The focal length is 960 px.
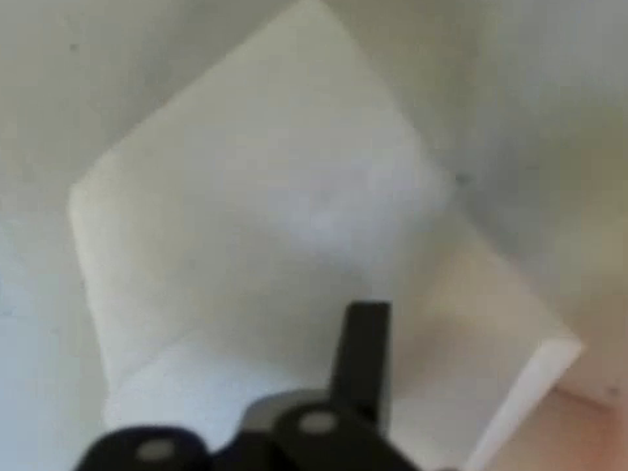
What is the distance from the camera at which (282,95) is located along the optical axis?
16.4 cm

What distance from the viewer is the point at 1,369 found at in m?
0.178

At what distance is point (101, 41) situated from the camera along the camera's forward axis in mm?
162

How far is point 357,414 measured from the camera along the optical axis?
0.412 feet

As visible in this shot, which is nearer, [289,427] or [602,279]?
[289,427]

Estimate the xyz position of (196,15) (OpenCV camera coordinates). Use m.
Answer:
(-0.019, -0.036, 0.161)

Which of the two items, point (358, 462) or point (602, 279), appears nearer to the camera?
point (358, 462)

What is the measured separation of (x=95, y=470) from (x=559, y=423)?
10.1 centimetres

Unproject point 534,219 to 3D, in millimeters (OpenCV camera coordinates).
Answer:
(40, -3, 170)

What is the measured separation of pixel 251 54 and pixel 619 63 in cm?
6.4

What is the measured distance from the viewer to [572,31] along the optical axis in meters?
0.162

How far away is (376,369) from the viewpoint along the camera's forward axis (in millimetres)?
136

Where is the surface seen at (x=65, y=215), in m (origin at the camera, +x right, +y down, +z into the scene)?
(-0.042, -0.003, 0.170)

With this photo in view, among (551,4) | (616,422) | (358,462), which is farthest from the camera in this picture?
(616,422)

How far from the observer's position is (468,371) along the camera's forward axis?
17.5cm

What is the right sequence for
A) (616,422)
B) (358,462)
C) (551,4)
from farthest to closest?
(616,422)
(551,4)
(358,462)

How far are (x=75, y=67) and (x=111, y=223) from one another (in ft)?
0.088

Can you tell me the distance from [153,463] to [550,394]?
0.306 feet

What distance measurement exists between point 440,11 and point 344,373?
0.066 metres

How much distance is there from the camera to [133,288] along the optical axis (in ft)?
0.568

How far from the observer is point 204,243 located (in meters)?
0.170

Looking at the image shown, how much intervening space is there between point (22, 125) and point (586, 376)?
11.1cm
